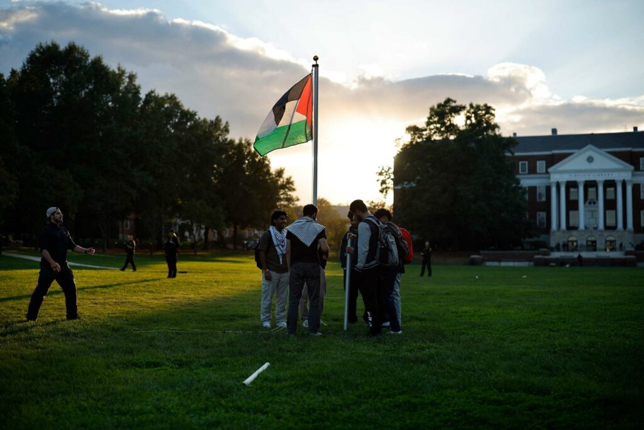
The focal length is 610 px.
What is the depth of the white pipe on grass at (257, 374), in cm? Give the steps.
Endpoints: (244, 385), (268, 362)
Real span: about 37.3 cm
Apparent span = sqrt((268 - 244)^2 + (385 - 362)^2) = 33 px
Distance from the camera = focal length * real span / apparent span = 610 * 37.3 / 33 = 689.5 cm
